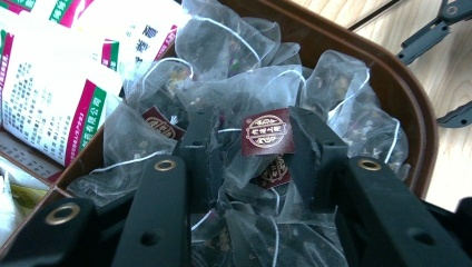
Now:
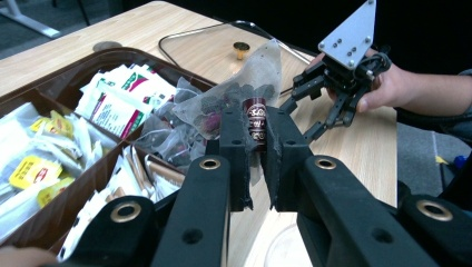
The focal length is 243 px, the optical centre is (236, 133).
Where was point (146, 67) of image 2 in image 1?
out of view
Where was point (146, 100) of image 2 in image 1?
[109, 53]
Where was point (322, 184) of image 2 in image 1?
on the gripper
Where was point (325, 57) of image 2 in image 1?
out of view
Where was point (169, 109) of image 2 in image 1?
[166, 82]
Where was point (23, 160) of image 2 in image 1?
out of view
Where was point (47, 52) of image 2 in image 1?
out of view
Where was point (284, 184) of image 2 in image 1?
on the gripper
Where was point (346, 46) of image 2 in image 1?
out of view
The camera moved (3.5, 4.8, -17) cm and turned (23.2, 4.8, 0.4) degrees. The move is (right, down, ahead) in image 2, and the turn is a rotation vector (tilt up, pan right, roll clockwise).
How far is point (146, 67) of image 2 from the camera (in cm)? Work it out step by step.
In image 1: out of view, so can't triangulate
Depth by eye: about 33.1 cm
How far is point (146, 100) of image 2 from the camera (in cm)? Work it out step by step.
In image 1: (109, 53)
Lens distortion: small
Corrected for the turn = (109, 53) rotated by (-23.2, -4.8, -0.4) degrees = (88, 154)
Shift in x = 88 - 146 = -58 px
Pixels from centre = 88 - 236 = -148 px
Depth = (focal length * move right - pixels from centre * move ahead) / shift = (243 * 3.5 - (-148) * (-17)) / (-58) = (850.5 - 2516) / (-58) = -1665.5 / (-58) = 28.7 cm
